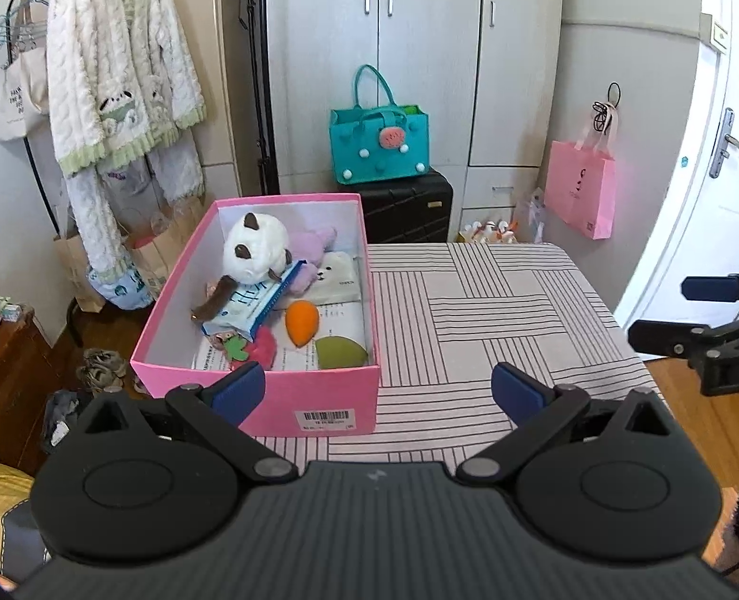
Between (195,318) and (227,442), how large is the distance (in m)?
0.33

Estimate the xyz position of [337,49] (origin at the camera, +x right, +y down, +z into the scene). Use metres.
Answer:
(-0.098, -0.739, 0.856)

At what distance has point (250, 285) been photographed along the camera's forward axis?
1.256ft

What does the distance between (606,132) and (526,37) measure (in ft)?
1.45

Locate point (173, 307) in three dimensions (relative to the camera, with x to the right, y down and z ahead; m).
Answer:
(-0.191, 0.009, 0.309)

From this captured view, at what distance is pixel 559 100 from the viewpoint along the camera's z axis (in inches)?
40.30

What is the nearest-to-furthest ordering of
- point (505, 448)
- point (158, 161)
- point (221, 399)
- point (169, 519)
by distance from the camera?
point (169, 519) < point (505, 448) < point (221, 399) < point (158, 161)

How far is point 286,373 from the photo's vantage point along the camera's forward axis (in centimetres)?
23.5

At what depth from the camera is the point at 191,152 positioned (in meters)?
1.03

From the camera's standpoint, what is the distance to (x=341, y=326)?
40.7 cm

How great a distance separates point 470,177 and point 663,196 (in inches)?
28.38

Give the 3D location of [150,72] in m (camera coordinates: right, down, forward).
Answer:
(-0.612, -0.616, 0.685)

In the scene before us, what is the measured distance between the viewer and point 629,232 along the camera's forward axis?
0.80 meters

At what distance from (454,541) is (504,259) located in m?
0.52

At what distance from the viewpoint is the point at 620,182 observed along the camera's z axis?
802 mm

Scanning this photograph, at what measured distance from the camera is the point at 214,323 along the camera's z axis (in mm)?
349

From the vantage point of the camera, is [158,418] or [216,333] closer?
[158,418]

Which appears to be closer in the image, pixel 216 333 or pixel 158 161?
pixel 216 333

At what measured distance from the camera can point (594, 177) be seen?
847mm

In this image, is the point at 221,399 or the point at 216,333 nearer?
the point at 221,399

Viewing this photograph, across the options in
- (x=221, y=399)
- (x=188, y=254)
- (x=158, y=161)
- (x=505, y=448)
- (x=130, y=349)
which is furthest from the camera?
(x=130, y=349)

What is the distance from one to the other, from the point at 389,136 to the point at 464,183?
461mm

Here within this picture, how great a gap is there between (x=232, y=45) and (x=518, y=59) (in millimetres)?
987
